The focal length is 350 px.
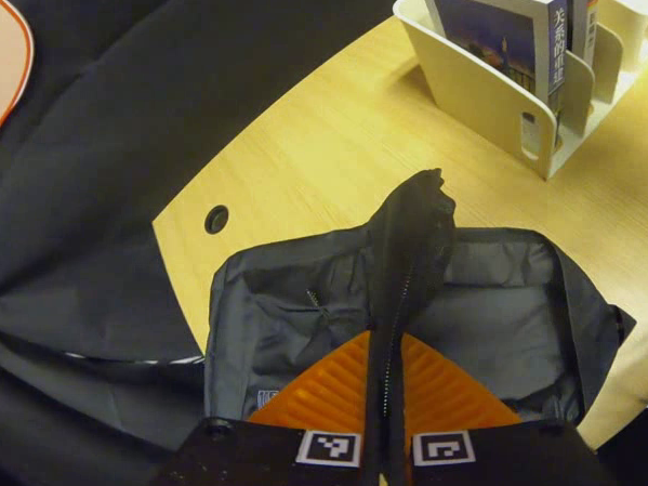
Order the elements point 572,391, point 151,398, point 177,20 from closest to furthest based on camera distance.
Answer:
point 572,391
point 177,20
point 151,398

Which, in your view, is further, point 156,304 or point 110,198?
point 156,304

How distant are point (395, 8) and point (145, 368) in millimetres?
984

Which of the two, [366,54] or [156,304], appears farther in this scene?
[156,304]

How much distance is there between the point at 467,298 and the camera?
32.7 centimetres

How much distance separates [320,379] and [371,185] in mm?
381

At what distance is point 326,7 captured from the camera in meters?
0.447

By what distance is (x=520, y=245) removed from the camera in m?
0.298

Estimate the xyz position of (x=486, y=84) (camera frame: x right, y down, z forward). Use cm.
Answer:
(16.3, -18.1, 28.9)

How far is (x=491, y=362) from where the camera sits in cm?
30.0

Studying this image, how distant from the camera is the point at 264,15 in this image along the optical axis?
0.412m

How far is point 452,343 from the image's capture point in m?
0.321

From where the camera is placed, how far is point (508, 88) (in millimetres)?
259

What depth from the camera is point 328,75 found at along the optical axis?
564 mm

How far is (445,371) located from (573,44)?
1.281 ft

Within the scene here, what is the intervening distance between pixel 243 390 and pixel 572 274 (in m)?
0.361

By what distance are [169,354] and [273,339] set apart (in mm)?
703

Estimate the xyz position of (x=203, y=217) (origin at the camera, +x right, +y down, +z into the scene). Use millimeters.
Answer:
(-215, -47, 591)

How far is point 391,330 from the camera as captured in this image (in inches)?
5.28

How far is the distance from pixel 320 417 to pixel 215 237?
51.0 centimetres

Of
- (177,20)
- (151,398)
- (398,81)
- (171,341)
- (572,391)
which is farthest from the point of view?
(171,341)

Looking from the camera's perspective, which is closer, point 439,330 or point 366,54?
point 439,330

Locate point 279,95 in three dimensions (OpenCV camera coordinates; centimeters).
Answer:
(-9.0, -30.6, 58.6)
